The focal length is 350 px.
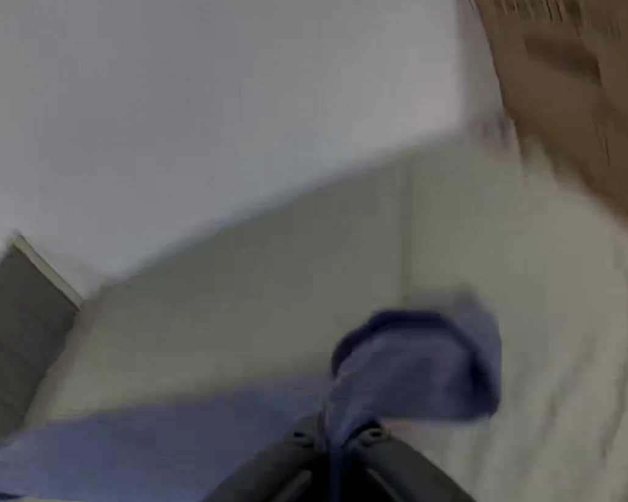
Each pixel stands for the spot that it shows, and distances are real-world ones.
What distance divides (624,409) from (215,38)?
0.91 m

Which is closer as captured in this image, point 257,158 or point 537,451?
point 537,451

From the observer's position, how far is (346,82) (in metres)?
0.74

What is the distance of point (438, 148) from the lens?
68.0 cm

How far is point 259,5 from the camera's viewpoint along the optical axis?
0.62 m

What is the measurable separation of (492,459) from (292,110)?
771 mm

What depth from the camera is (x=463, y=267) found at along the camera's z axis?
1.364 ft

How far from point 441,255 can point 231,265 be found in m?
0.41

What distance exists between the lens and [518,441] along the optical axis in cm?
23.5

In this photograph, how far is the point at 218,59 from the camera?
69.4cm

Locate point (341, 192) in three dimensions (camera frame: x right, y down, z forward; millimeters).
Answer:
(56, -122, 711)

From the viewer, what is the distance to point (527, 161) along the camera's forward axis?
52.2cm

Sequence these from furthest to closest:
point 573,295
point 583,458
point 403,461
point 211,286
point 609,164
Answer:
point 211,286 → point 609,164 → point 573,295 → point 583,458 → point 403,461

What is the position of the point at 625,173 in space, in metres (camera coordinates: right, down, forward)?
(0.414, -0.113, 0.335)

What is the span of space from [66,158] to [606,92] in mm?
1176

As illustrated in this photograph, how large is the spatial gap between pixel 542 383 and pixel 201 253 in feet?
2.42

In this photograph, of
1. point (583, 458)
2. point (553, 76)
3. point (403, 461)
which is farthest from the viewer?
point (553, 76)

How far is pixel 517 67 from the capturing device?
0.53 meters

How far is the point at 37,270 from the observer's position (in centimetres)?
102.7

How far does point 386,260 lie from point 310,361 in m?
0.18

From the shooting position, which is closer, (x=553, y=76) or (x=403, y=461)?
(x=403, y=461)

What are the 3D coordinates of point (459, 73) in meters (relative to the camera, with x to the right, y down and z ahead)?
(0.341, -0.430, 0.717)

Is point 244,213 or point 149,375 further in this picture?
point 244,213
